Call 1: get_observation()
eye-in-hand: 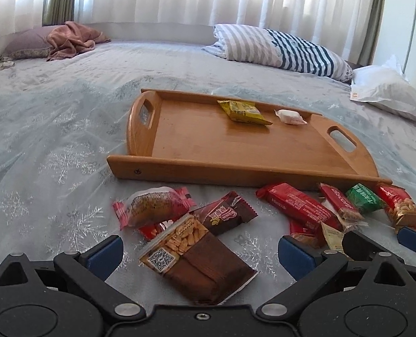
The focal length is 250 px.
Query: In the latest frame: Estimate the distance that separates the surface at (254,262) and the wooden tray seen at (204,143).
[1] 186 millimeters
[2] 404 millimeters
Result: [1] 186 millimeters
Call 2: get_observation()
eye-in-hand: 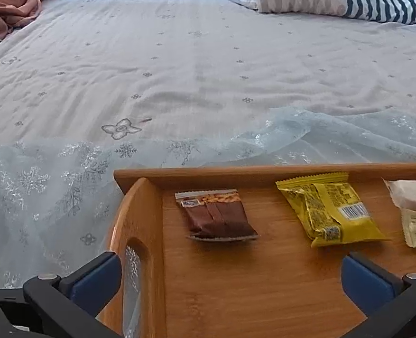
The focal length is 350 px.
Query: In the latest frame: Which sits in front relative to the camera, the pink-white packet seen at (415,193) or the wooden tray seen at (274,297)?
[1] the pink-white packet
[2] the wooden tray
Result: [2] the wooden tray
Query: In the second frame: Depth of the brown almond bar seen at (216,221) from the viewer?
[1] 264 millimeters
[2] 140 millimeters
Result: [1] 264 millimeters
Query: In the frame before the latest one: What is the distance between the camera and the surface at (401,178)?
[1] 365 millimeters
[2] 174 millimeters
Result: [1] 365 millimeters
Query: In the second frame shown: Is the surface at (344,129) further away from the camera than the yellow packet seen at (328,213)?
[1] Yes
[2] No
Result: [1] Yes
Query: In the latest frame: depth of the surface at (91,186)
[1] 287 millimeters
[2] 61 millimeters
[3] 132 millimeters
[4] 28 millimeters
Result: [1] 287 millimeters
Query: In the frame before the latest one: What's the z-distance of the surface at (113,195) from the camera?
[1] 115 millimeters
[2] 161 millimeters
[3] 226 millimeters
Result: [3] 226 millimeters
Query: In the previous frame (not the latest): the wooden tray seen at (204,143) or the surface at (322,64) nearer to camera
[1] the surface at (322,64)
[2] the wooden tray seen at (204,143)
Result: [2] the wooden tray seen at (204,143)
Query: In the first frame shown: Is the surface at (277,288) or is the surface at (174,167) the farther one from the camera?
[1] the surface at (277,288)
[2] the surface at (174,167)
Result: [2] the surface at (174,167)
